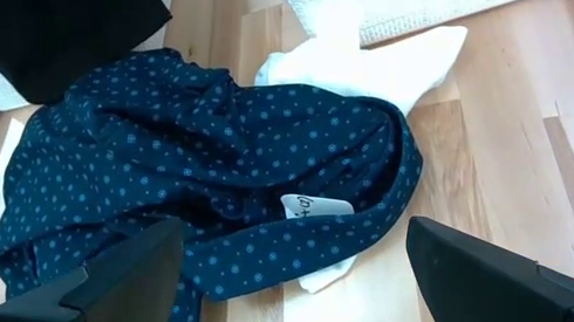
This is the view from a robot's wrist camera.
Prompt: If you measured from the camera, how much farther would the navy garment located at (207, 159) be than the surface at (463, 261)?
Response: approximately 0.147 meters

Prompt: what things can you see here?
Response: there's a patterned navy cloth, some white fabric, a white tag with dark writing, something black in the corner, a wood surface and two gripper fingers.

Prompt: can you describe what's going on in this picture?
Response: a crumpled dark blue cloth with a small light pattern is lying on a light wood surface, with white fabric partly underneath it and something black in the top left corner. two dark gripper fingers reach in from the bottom of the view.

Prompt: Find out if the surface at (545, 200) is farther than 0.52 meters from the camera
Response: nope

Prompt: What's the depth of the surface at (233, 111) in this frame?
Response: approximately 0.254 meters

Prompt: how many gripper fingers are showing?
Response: two gripper fingers are showing.

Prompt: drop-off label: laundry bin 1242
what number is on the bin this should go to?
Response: it should go to laundry bin 1242.

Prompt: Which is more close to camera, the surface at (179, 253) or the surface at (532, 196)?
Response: the surface at (179, 253)

